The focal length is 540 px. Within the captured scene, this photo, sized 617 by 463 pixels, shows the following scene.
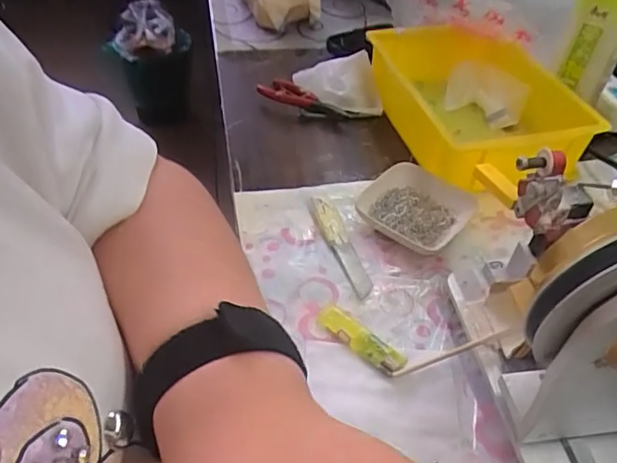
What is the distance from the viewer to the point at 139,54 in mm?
1440

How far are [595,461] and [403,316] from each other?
6.66 inches

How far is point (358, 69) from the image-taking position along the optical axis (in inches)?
26.92

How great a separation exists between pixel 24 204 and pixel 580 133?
1.664 ft

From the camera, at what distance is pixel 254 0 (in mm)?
763

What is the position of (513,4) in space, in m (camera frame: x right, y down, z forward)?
(0.221, -0.244, 0.588)

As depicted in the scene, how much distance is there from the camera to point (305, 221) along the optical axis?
52.8cm

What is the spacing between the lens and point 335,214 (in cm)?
52.7

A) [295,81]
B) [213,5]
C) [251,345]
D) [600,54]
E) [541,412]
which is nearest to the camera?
[251,345]

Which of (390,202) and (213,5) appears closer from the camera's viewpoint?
(390,202)

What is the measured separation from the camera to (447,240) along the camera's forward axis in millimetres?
512

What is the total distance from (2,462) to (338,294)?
328mm

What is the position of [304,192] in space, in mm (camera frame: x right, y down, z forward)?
(-4, -40, 562)

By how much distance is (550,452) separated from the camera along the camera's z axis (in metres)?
0.361

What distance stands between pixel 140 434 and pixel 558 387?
0.226m

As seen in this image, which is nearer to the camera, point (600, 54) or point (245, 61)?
point (600, 54)

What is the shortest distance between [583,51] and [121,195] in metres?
0.517

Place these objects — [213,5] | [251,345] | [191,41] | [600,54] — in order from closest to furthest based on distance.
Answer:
[251,345]
[600,54]
[213,5]
[191,41]

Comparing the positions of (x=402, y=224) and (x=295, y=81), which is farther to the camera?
(x=295, y=81)

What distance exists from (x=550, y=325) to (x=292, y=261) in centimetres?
25.5

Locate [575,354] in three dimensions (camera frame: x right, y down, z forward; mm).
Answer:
(140, 65, 287)

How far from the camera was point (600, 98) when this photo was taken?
61.9 centimetres

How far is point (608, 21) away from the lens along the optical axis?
547mm
